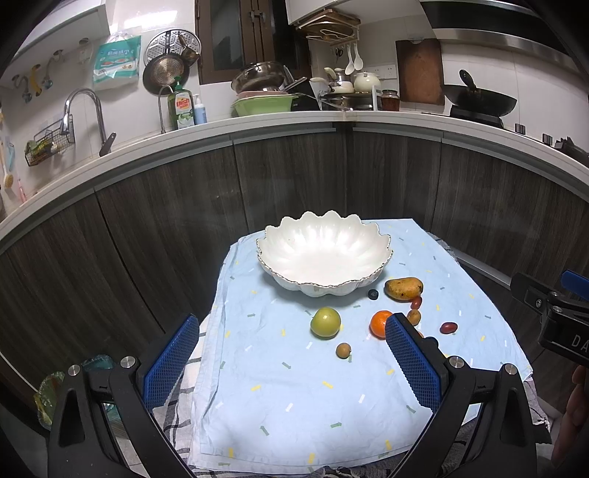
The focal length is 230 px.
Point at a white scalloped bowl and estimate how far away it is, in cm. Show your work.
Location: (324, 254)
Opposite edges: (258, 251), (389, 247)
Apparent size = √((389 - 258)² + (251 - 247)²) = 131 px
Physical size ≈ 27.5 cm
Distance from the camera = focal length · physical size / apparent size = 230 · 27.5 / 131 = 48.3 cm
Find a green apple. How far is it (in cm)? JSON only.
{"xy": [325, 322], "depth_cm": 32.1}
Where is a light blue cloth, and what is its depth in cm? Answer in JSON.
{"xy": [295, 386], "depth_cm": 26.9}
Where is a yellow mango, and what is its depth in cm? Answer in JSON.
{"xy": [404, 288], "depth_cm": 37.1}
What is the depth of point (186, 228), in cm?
58.0
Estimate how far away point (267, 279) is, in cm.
47.1
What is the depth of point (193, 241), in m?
0.607
